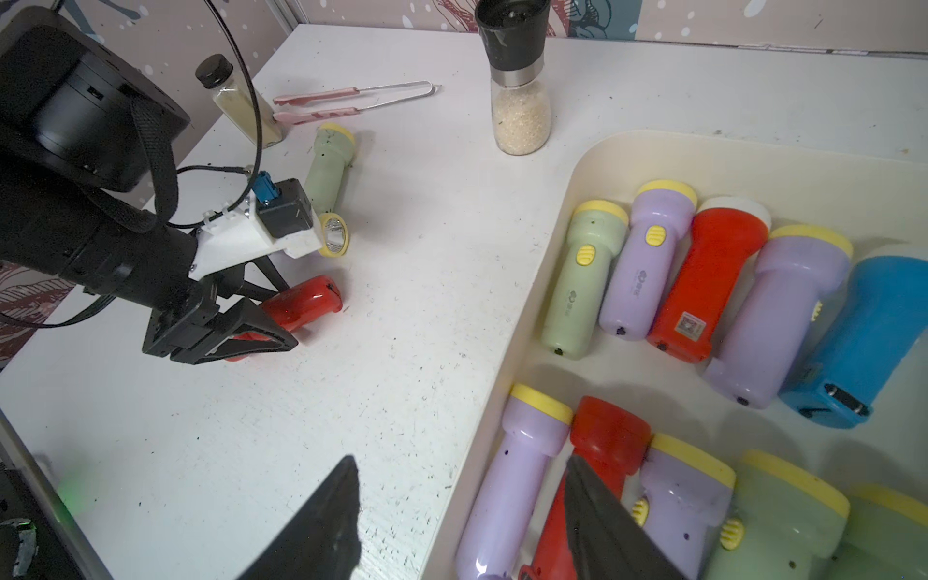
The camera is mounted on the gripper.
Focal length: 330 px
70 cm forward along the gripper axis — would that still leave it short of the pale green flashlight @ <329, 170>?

No

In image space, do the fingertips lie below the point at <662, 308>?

Yes

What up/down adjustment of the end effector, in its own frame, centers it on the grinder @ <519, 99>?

Up by 9.8 cm

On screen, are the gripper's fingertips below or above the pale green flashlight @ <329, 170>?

Below

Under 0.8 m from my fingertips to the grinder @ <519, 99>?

Yes

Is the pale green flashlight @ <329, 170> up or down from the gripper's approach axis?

Up

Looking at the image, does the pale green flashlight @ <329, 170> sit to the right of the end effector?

No

